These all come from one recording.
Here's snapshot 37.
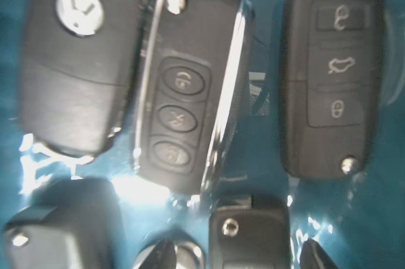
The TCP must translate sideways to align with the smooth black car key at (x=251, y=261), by 0.6 cm to the right.
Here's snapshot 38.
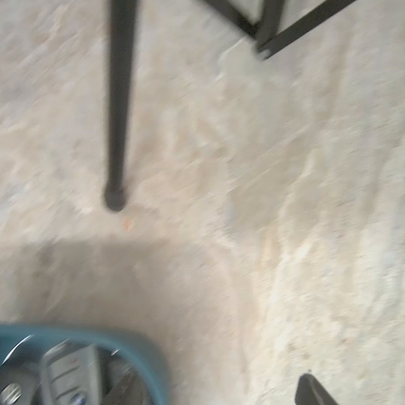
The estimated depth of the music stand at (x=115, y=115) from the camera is 14.9 cm.
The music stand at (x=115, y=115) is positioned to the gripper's left.
